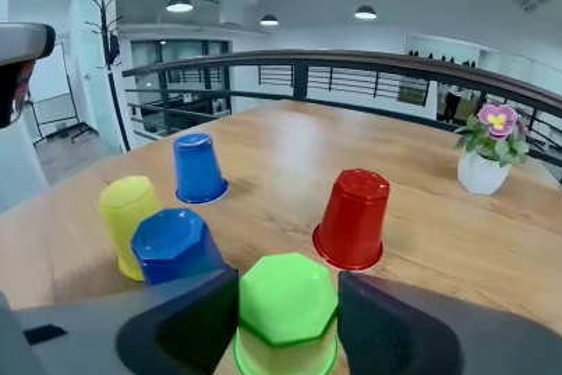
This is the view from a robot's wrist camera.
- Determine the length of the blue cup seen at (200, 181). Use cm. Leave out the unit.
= 8.7
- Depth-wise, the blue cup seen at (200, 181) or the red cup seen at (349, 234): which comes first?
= red cup
